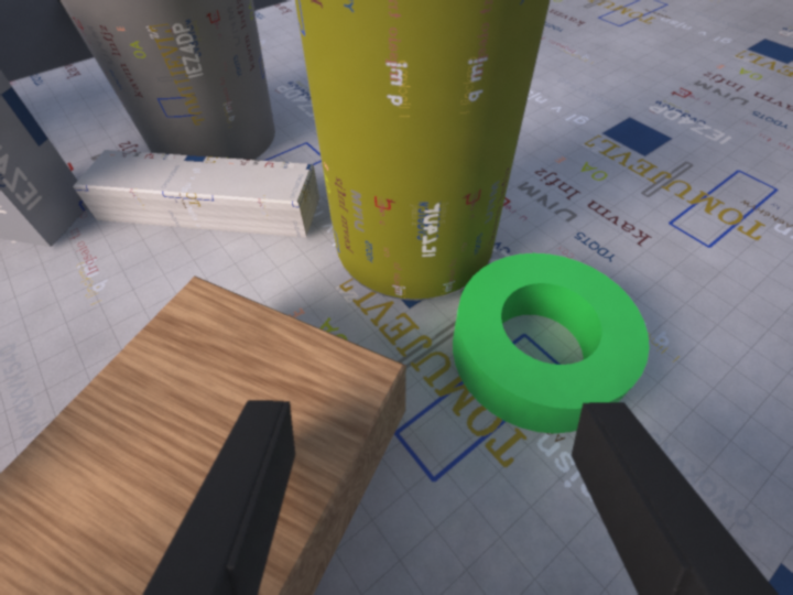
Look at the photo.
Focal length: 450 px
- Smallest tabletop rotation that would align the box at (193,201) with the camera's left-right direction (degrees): 7
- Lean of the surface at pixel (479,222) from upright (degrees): 0
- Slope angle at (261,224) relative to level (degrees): 90
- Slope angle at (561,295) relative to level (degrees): 90
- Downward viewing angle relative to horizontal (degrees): 53
